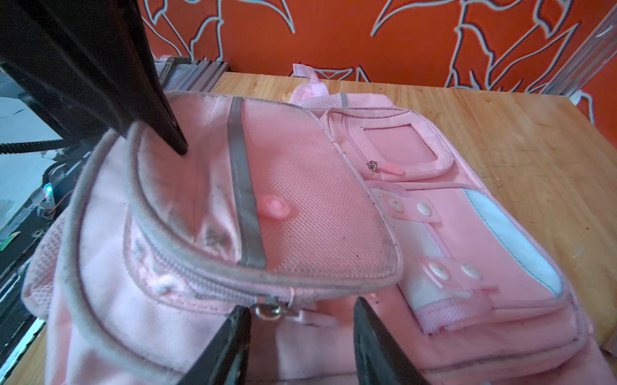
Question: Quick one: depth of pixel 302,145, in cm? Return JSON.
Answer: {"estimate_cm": 17.0}

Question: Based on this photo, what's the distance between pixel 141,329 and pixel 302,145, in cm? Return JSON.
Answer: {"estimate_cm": 13.5}

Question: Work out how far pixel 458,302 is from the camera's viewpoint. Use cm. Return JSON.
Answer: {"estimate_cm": 13.4}

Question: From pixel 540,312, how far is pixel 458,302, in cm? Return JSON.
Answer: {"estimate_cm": 7.4}

